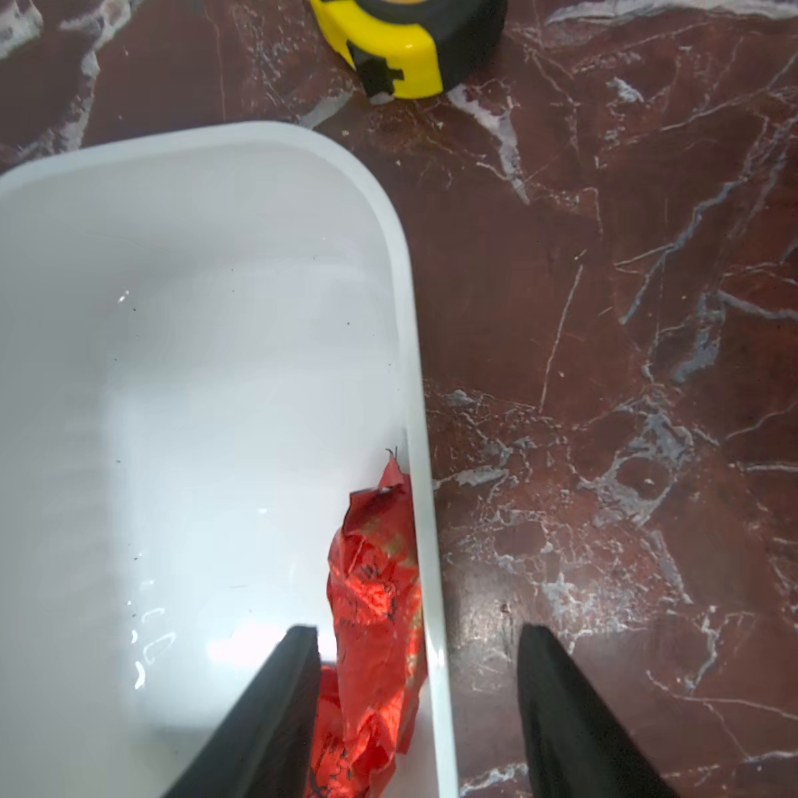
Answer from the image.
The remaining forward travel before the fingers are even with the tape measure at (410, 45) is 5.5 inches.
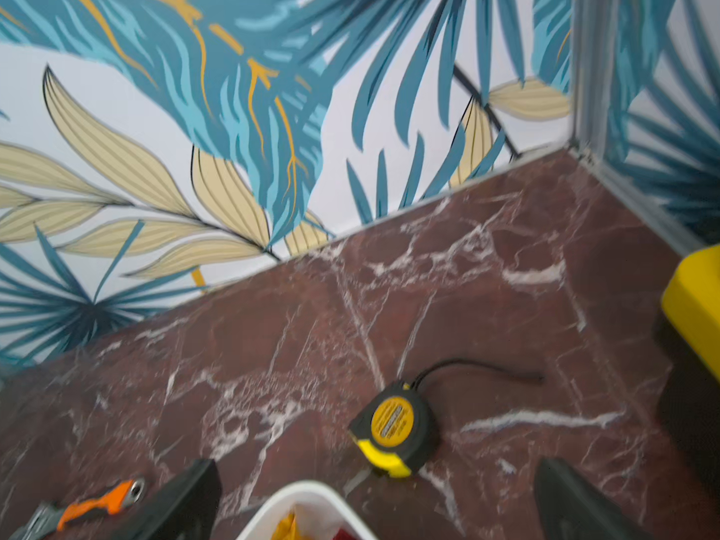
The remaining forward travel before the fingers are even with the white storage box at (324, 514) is 3.7 inches.
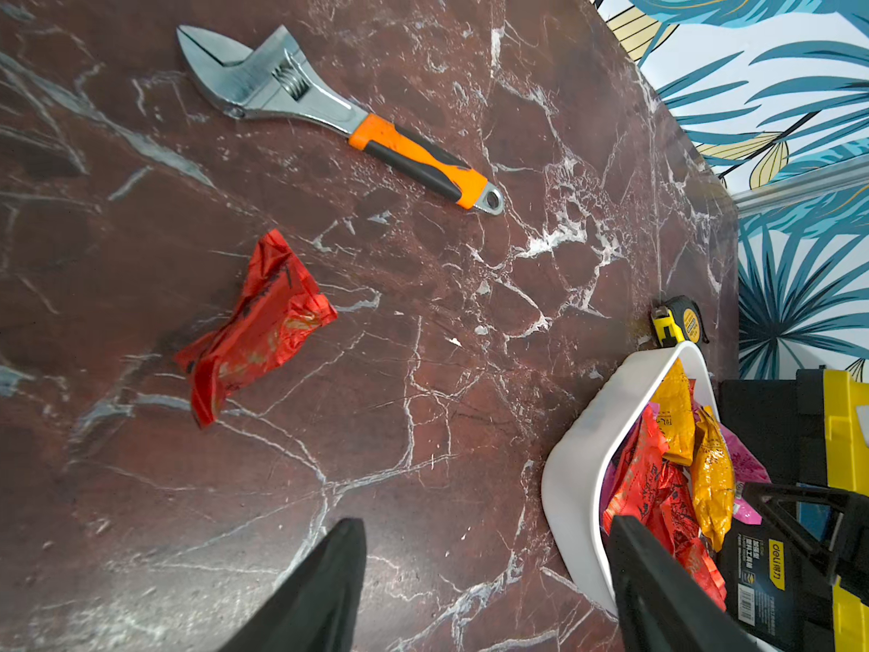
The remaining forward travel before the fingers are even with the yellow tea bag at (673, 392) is 8.8 inches.
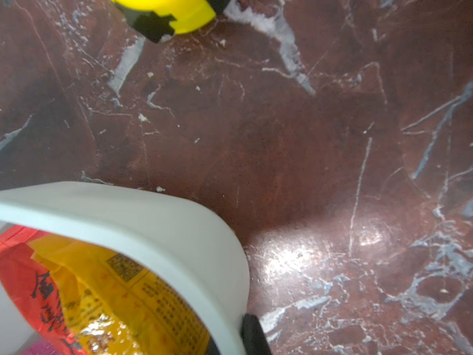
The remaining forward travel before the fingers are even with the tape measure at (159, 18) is 2.0 inches.
